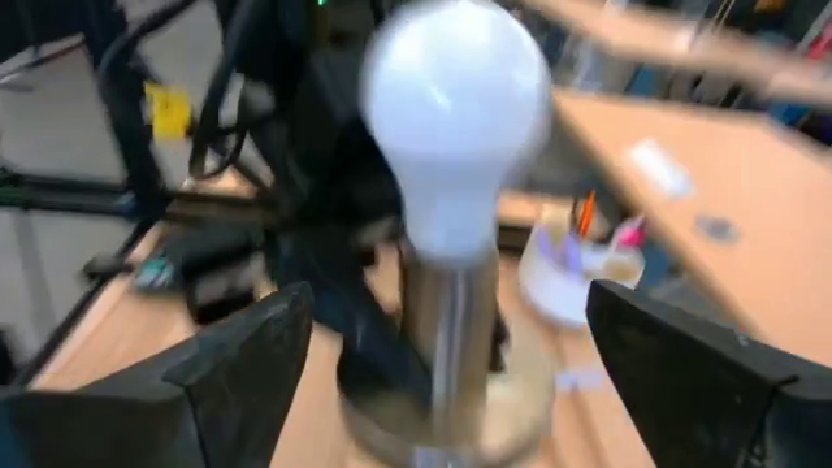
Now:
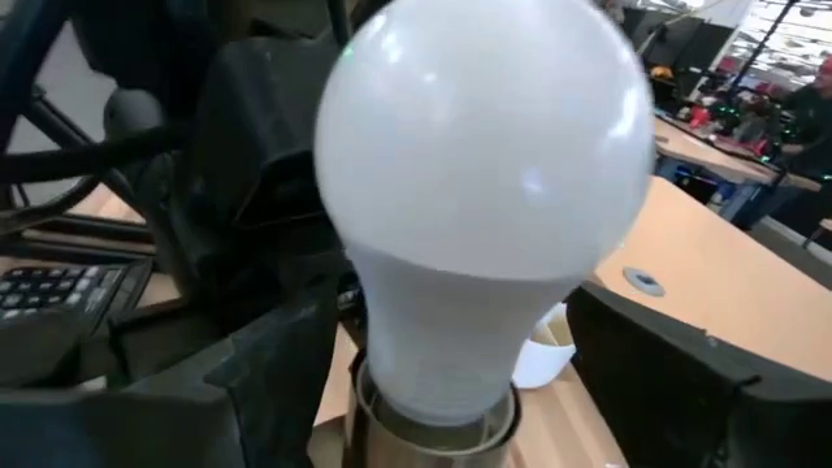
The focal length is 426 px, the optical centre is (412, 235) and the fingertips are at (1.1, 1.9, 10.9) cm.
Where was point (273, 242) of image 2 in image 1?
[352, 171]
